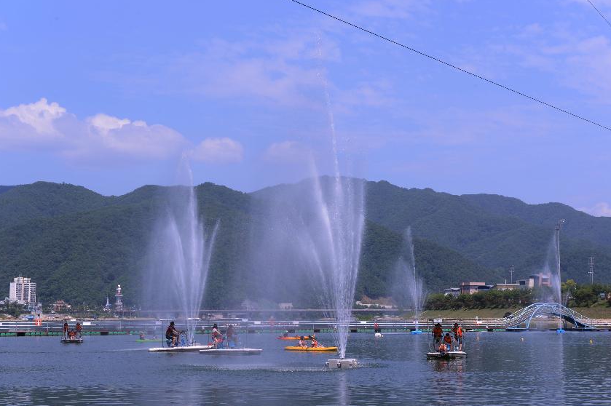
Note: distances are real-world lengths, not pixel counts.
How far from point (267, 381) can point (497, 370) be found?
17123 mm

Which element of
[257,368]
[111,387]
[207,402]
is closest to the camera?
[207,402]

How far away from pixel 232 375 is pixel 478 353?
102 ft

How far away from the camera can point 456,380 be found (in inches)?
1931

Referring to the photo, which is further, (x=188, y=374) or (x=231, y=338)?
(x=231, y=338)

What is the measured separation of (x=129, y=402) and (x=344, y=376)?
16.7 metres

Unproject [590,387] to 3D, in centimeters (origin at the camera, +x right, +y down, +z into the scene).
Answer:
(1511, 980, 4520)

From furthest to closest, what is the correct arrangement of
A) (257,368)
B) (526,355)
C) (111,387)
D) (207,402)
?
1. (526,355)
2. (257,368)
3. (111,387)
4. (207,402)

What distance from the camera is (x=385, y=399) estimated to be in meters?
39.6

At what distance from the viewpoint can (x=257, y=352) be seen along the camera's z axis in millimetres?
72560

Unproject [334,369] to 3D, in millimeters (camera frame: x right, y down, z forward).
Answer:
(1947, 11124, 56962)

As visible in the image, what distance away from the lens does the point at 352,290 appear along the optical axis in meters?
68.8

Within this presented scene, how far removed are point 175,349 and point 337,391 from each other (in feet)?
116

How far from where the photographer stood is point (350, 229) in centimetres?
6825

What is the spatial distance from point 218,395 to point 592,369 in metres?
28.8

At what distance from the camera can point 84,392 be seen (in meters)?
43.6

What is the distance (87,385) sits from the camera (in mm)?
47537

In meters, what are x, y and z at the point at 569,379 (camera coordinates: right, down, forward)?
(15.46, 10.36, 49.98)

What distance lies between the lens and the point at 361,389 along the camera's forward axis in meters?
43.8

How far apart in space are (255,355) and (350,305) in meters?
10.0

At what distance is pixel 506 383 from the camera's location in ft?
156

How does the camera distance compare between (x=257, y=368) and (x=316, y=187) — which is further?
(x=316, y=187)

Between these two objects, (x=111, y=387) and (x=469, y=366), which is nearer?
(x=111, y=387)
